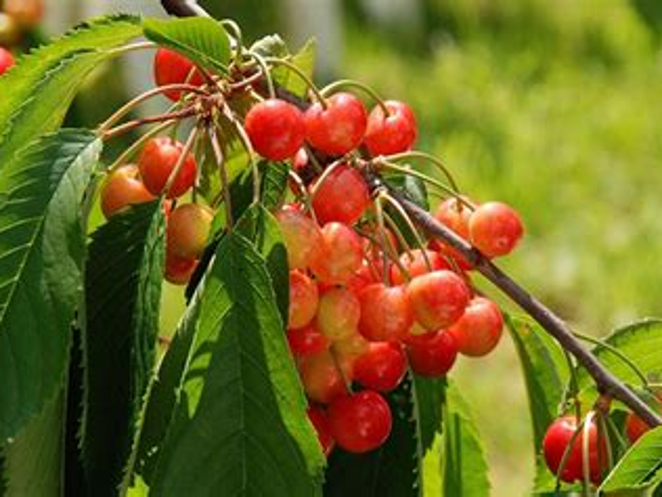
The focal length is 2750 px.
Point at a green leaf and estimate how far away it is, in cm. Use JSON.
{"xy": [120, 336], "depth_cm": 90.8}
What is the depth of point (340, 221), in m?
0.92
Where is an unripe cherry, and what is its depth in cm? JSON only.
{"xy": [275, 128], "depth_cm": 90.0}
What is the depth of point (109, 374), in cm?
90.2
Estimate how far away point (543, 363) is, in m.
1.03
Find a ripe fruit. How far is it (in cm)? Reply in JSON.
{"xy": [577, 449], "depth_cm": 96.2}
